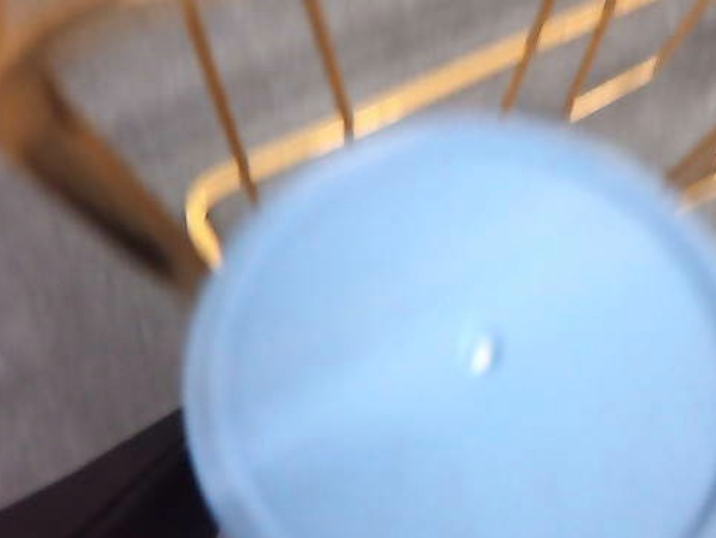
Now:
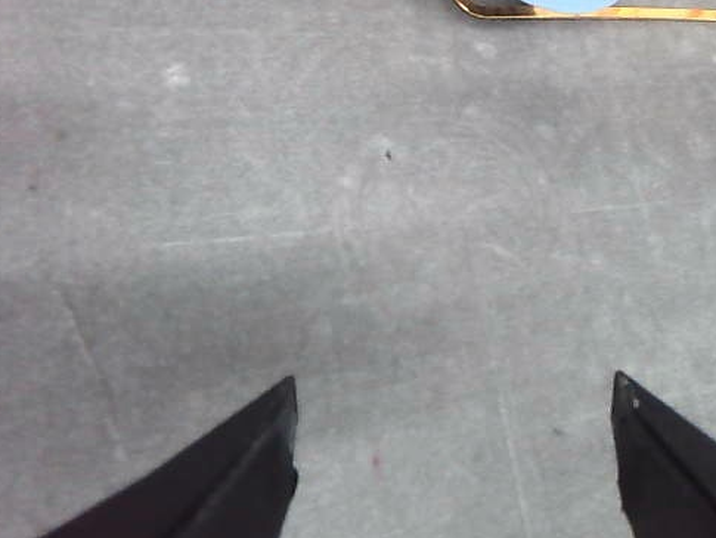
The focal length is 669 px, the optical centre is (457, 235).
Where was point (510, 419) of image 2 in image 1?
out of view
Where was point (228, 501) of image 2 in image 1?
on the gripper
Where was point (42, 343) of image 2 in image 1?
out of view
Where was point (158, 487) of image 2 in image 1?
on the gripper
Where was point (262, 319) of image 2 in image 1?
out of view
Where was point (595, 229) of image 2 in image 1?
out of view
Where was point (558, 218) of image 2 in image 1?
out of view
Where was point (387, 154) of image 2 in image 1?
out of view
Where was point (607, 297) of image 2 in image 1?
out of view
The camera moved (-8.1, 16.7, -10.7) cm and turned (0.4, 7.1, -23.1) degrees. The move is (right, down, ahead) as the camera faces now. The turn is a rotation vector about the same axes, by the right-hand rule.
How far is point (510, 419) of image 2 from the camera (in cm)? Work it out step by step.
In image 1: out of view, so can't triangulate
Depth ~ 24.9 cm
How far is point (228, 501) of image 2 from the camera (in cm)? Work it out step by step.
In image 1: it moves with the camera, so can't triangulate
Depth ~ 8.9 cm
